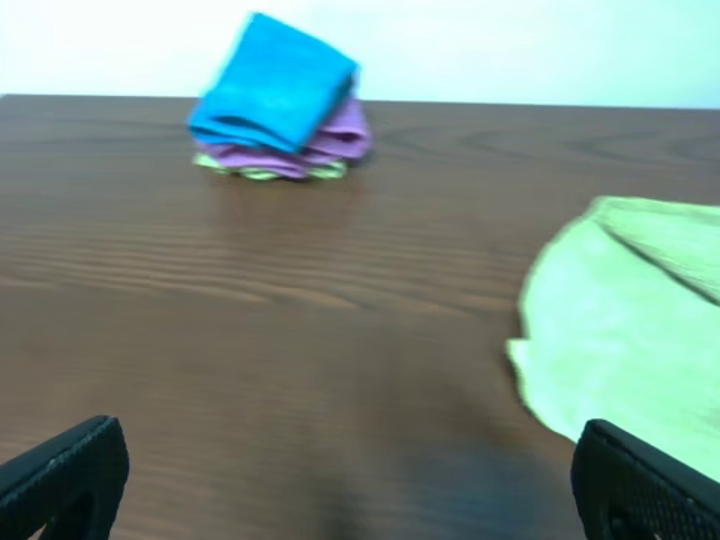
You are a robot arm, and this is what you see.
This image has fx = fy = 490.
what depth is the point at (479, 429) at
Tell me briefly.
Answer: Roughly 0.260 m from the viewpoint.
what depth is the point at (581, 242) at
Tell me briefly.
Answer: Roughly 0.357 m from the viewpoint.
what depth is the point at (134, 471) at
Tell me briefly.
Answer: Roughly 0.243 m from the viewpoint.
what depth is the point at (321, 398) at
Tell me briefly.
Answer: Roughly 0.276 m from the viewpoint.
